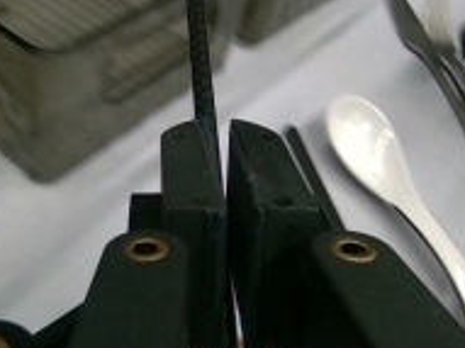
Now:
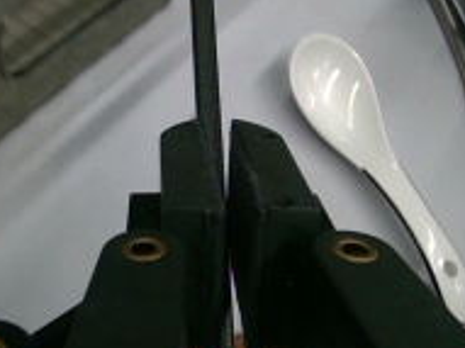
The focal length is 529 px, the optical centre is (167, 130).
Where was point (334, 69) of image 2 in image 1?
[364, 123]
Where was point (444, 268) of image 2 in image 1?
out of view
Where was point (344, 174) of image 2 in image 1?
[378, 210]
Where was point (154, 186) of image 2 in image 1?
hidden
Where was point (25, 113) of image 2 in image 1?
[108, 140]
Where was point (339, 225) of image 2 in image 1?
hidden
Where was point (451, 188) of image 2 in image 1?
out of view
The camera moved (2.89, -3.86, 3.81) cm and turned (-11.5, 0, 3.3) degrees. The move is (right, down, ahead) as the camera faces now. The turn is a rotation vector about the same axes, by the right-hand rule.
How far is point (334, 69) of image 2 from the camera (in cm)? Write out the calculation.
In image 1: (364, 123)
Lens distortion: small
Without the rotation = (364, 123) rotated by (11.5, 0, -3.3) degrees = (365, 3)
Shift in y = 3 − 69 = -66 px
Pixels from centre = 3 − 130 = -127 px
Depth = (focal length × move down − pixels from centre × move ahead) ÷ shift = (529 × (-3.86) − (-127) × 3.81) ÷ (-66) = (-2041.94 − (-483.87)) ÷ (-66) = -1558.07 ÷ (-66) = 23.6 cm
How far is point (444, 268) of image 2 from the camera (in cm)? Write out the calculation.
In image 1: out of view, so can't triangulate
Depth ≈ 19.9 cm
